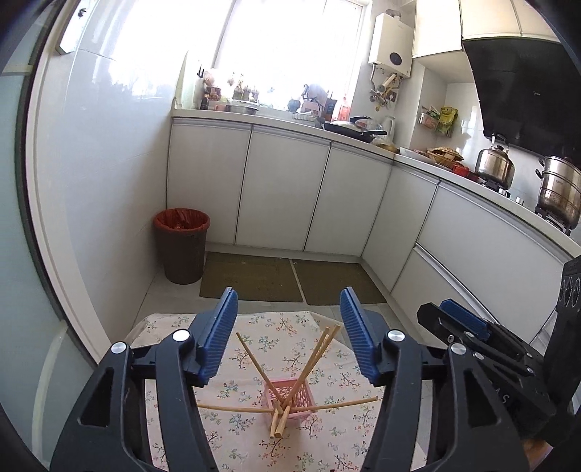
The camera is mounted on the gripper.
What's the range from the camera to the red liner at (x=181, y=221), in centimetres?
101.1 centimetres
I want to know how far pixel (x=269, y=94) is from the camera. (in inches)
54.7 inches
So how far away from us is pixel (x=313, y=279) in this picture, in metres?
1.245 metres
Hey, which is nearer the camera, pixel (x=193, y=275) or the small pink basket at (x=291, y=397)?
the small pink basket at (x=291, y=397)
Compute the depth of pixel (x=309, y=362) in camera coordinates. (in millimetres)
324 millimetres
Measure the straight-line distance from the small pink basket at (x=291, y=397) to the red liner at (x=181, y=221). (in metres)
0.950 metres
